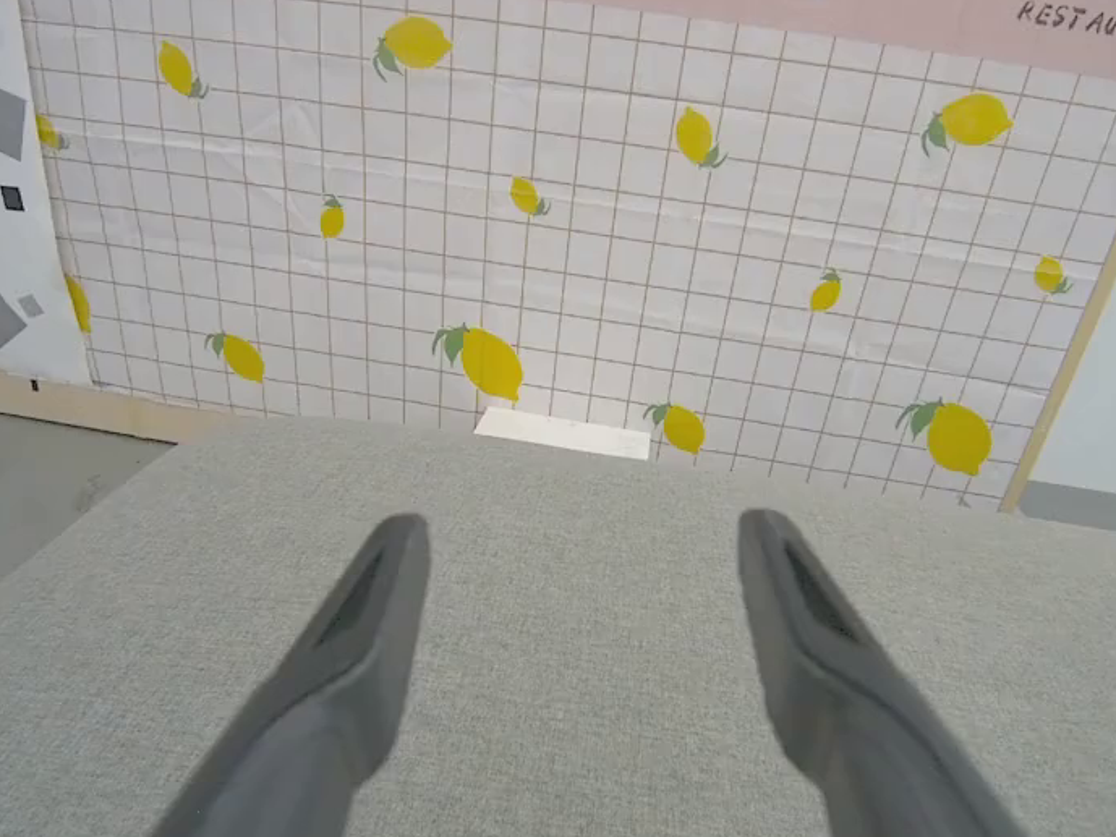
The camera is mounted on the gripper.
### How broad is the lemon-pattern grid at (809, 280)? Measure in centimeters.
46.5 cm

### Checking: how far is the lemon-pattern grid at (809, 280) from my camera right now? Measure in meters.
0.916 m

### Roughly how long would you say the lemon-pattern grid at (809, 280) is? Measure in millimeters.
1265 mm

